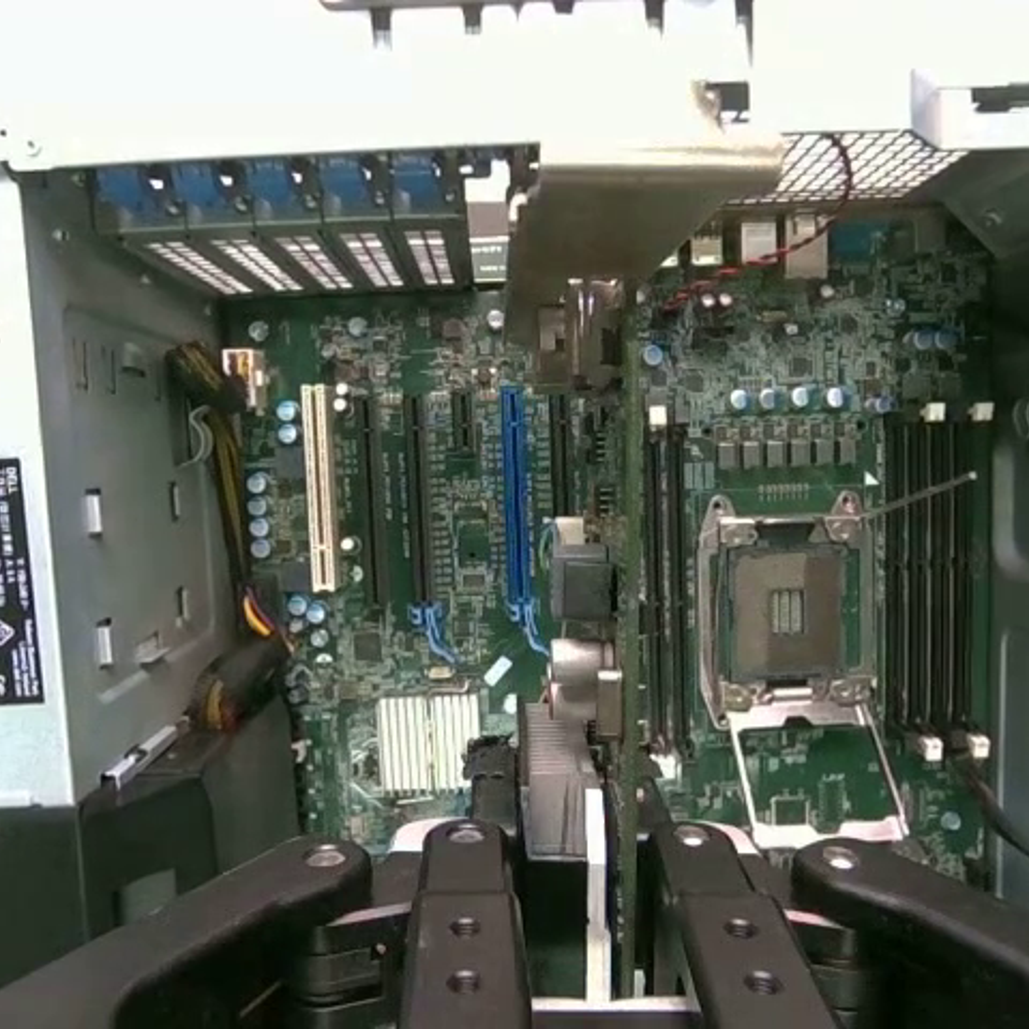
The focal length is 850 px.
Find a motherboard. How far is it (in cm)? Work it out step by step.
Position in the image: (779, 406)
Edges: (254, 556), (985, 548)
Apparent size = √((985 − 254)² + (556 − 548)²) = 731 px
True size ≈ 31.8 cm
Depth = focal length × true size ÷ apparent size = 850 × 31.8 ÷ 731 = 37.0 cm
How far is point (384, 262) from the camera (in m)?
0.30
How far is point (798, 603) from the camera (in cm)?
36.8
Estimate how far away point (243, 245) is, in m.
0.27
